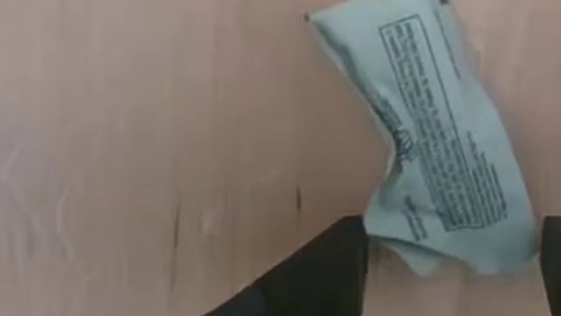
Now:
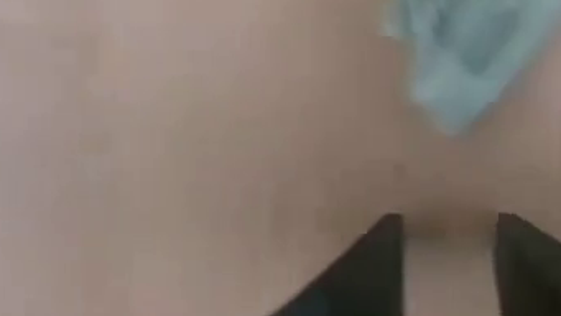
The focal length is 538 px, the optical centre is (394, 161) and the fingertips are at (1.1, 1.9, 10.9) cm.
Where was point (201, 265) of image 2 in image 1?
[77, 293]
